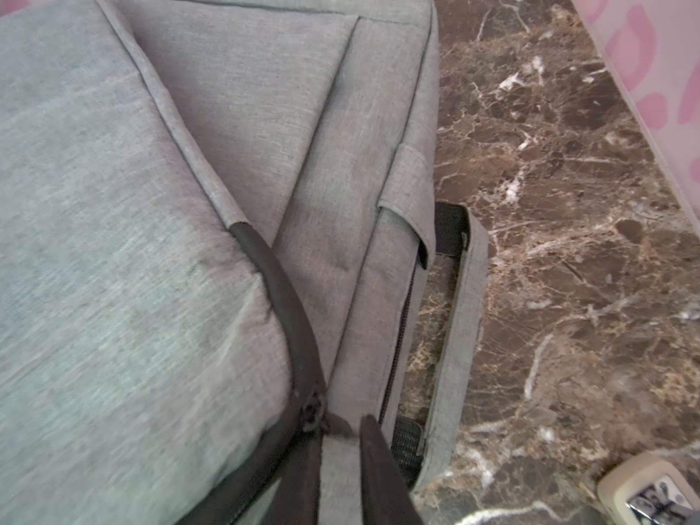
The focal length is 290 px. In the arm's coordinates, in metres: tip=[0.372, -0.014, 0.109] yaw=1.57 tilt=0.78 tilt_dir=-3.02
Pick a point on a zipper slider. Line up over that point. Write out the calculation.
Zipper slider: at (312, 411)
Spot straight below the gripper: (349, 412)
Gap right in the image ≈ -0.006 m
Gap up in the image ≈ 0.007 m
Image right, in the arm's axes = (cos(yaw), sin(yaw)) = (cos(1.57), sin(1.57)) = (0.001, 1.000)
Image up, in the arm's axes = (-sin(yaw), cos(yaw)) = (-1.000, 0.001)
Move = gap right × image right + gap up × image up = -0.006 × (0.001, 1.000) + 0.007 × (-1.000, 0.001) = (-0.007, -0.006) m
New position = tip + move = (0.372, -0.014) + (-0.007, -0.006) = (0.365, -0.020) m
Distance to move = √((-0.007)² + (-0.006)²) = 0.009 m
Lined up to begin with (within 0.02 m)? 0.009 < 0.02, so yes
